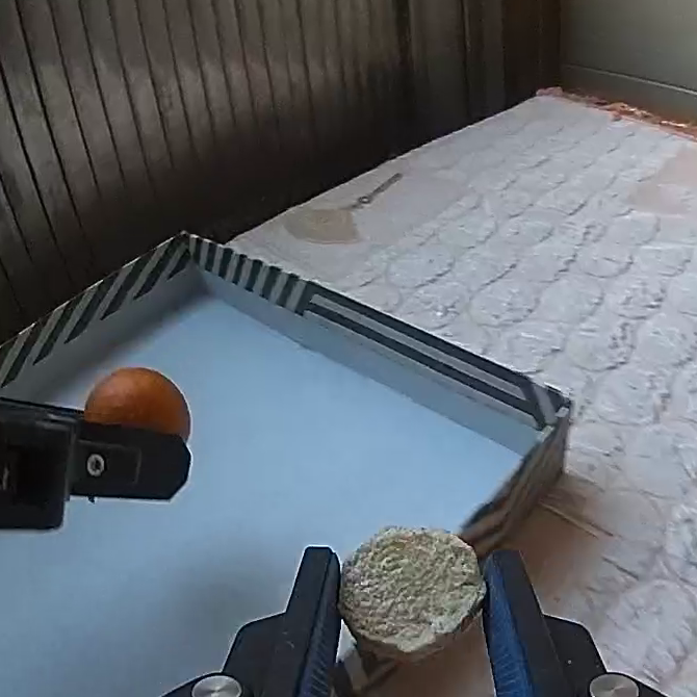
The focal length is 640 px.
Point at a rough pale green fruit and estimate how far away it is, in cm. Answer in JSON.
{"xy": [413, 592], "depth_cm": 11.5}
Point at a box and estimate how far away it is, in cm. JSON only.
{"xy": [426, 361], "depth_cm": 24.4}
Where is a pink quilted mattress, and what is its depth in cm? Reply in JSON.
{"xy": [654, 314], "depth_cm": 30.0}
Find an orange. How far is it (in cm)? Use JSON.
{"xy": [136, 403], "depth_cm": 17.8}
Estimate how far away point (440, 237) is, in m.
0.36
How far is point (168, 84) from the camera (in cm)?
41.5
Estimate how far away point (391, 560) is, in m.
0.12
